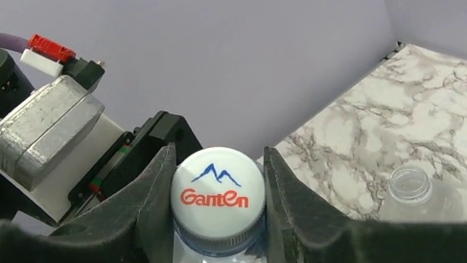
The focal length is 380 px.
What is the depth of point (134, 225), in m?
0.08
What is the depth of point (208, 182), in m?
0.12
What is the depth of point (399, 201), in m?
0.37
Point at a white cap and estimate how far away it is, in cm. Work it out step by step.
Pixel: (217, 183)
Endpoints: (218, 147), (218, 251)
Size in the image = 251 - 147 = 104 px
Real size ~ 3.2 cm
Depth = focal length * real size / size in the image = 380 * 3.2 / 104 = 11.7 cm
